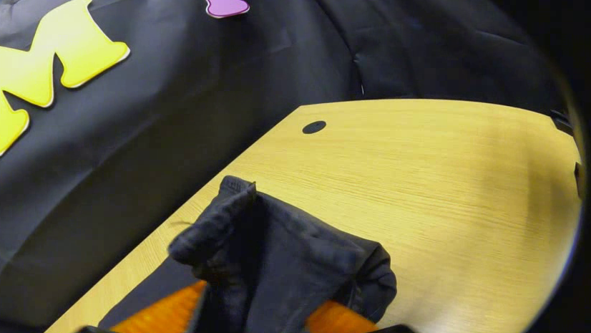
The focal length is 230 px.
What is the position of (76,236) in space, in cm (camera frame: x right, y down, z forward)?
(-40.9, 14.0, 26.2)

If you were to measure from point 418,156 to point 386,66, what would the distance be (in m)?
0.49

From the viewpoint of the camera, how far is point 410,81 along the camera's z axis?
2.319 ft

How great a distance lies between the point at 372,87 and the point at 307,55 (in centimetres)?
26.9

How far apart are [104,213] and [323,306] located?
0.43 meters

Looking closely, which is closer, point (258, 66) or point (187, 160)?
point (187, 160)

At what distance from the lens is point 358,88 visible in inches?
34.59

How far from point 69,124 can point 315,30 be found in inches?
30.59

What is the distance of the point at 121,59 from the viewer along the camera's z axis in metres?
0.30

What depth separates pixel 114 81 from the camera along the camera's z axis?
295 millimetres

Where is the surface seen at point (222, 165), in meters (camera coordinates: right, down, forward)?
(-0.165, -0.006, 0.498)

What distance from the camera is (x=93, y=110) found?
27.7 cm

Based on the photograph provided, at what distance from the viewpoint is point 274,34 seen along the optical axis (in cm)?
55.7

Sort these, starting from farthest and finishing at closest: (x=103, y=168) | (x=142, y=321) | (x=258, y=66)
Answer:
(x=258, y=66) → (x=103, y=168) → (x=142, y=321)

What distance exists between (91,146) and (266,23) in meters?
0.57

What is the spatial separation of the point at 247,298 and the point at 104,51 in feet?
1.64

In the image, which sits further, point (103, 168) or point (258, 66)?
point (258, 66)

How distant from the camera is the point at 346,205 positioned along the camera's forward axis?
30.0 centimetres

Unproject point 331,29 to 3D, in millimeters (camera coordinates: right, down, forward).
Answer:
(172, -609, 738)

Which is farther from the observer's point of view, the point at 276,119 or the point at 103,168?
the point at 276,119

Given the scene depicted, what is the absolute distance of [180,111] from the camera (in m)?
0.41

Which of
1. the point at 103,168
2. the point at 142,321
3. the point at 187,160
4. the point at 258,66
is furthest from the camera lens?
the point at 258,66

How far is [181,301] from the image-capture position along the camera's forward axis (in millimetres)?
87
